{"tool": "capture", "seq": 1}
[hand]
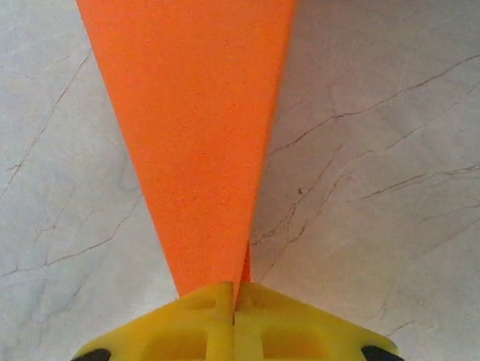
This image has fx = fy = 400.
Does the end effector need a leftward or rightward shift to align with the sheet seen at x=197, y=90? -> Left
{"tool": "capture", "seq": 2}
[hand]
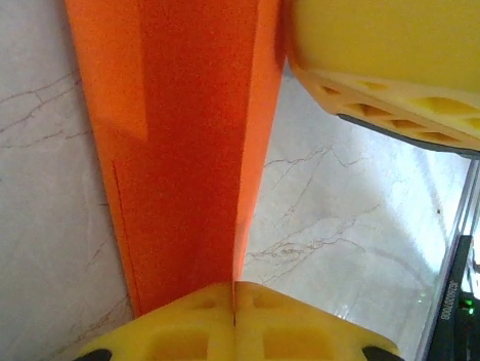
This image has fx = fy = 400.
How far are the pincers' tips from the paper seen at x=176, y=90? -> Approx. 2.0 inches
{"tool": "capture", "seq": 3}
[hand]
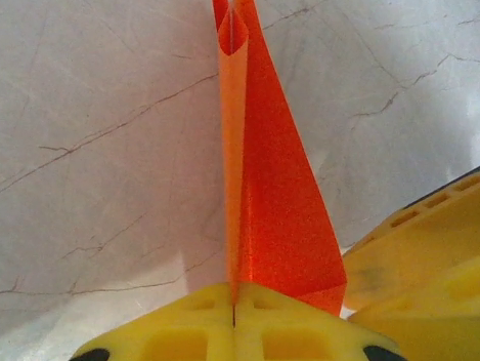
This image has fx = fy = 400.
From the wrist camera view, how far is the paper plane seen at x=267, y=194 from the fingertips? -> Approx. 1.5 inches
